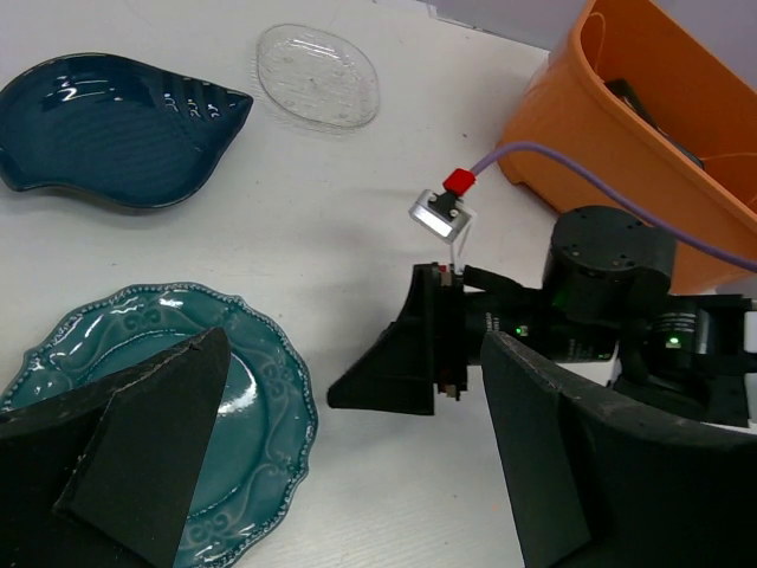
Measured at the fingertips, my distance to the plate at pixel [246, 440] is 23.7 cm.
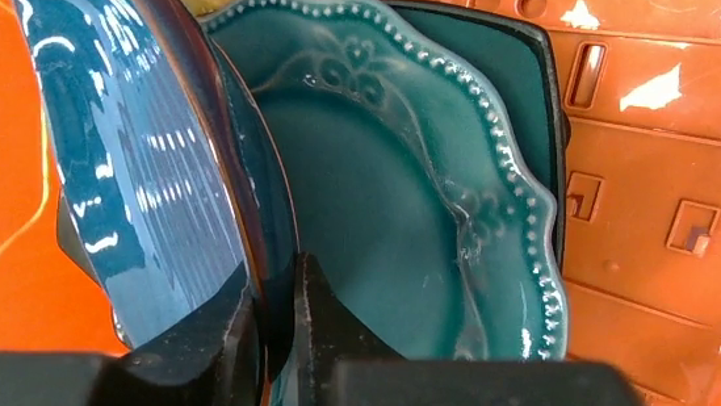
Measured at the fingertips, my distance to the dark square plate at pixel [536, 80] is 8.9 cm.
